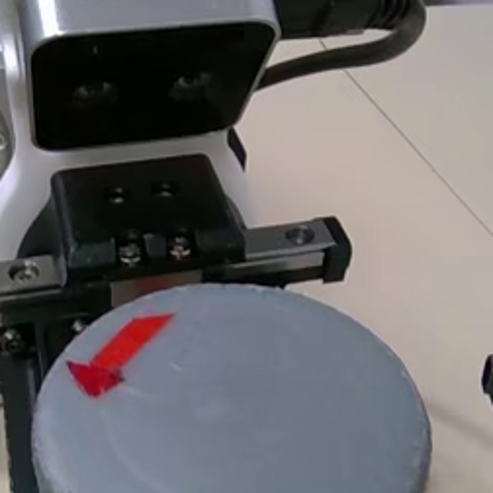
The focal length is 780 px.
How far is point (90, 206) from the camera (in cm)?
15.4
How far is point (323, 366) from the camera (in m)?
0.10
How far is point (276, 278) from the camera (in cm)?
16.7
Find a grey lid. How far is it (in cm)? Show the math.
Pixel: (229, 435)
Opposite edges: (34, 455), (429, 455)
Size in pixels = 429 - 34 = 395 px
Actual size ~ 4.6 cm
Distance = focal length * actual size / size in pixels = 780 * 4.6 / 395 = 9.1 cm
